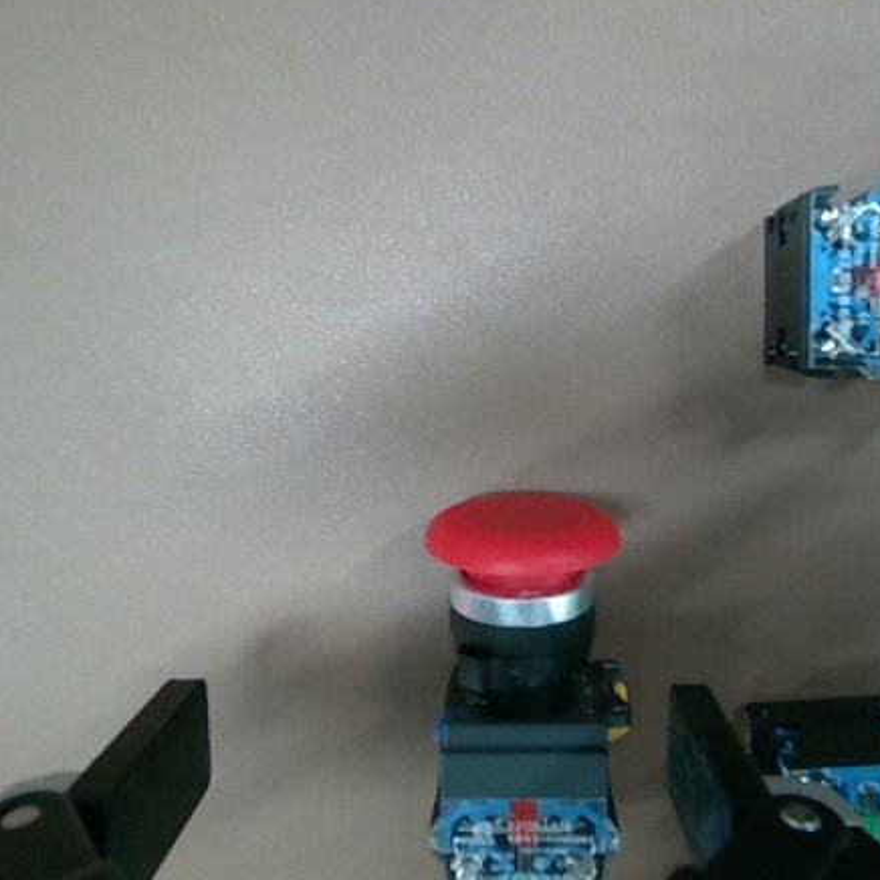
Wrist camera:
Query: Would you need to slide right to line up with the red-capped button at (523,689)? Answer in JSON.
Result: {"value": true}
